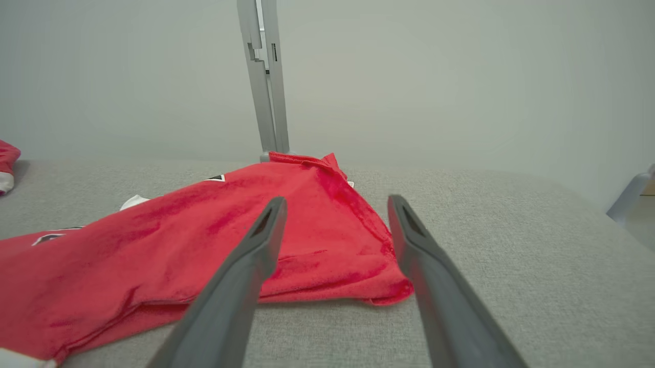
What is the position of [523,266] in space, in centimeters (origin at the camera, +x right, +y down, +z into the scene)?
(17.7, 7.5, 22.4)

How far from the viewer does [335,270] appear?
19.2cm

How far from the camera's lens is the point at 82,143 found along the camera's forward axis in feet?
2.38

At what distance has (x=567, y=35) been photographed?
0.47 m

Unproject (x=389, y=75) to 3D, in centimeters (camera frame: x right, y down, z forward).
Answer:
(13.7, -23.8, 55.2)

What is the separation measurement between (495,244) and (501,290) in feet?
0.18

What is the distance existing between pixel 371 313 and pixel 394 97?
19.85 inches

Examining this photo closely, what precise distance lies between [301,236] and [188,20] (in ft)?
1.86

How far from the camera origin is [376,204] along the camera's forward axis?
0.29m

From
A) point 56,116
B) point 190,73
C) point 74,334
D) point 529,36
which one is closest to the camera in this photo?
point 74,334

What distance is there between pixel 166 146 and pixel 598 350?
0.87m

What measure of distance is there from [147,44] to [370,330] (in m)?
0.72

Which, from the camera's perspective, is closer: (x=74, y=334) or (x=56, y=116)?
(x=74, y=334)

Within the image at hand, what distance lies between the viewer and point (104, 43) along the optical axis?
0.56 m

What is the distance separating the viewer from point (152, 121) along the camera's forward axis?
0.67 m

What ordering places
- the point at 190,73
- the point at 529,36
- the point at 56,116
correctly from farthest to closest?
the point at 56,116 > the point at 190,73 > the point at 529,36

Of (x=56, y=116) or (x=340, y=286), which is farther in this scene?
(x=56, y=116)

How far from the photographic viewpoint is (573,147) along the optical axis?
599 millimetres

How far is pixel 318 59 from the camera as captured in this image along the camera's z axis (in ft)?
1.80

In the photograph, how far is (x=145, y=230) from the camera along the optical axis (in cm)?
20.2

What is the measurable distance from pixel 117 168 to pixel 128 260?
0.26 meters

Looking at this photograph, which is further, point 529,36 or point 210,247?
point 529,36

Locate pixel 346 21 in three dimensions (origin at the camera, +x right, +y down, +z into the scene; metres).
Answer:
(0.039, -0.328, 0.504)
